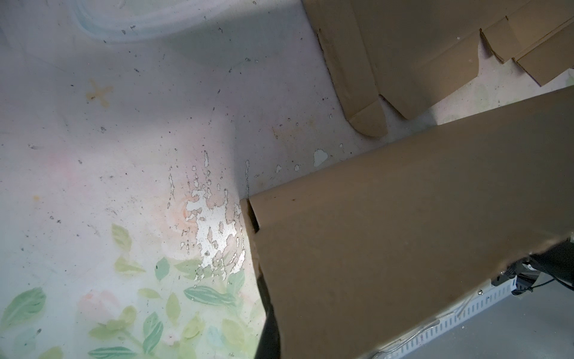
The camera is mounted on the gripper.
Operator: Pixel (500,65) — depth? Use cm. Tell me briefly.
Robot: In this image, the depth of pixel (500,65) is roughly 28.5 centimeters.
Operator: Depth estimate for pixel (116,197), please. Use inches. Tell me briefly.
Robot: Pixel (116,197) has a depth from the camera of 8.4 inches.
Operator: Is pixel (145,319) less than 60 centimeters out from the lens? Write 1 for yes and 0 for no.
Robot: 1
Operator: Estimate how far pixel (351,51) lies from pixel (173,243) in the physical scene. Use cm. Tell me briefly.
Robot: The actual distance between pixel (173,243) and pixel (351,51) is close to 29.3 centimeters.
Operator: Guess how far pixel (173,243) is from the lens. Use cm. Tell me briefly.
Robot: Pixel (173,243) lies at roughly 23.7 centimeters from the camera.
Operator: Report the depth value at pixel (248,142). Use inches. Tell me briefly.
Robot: The range from the camera to pixel (248,142) is 9.1 inches.
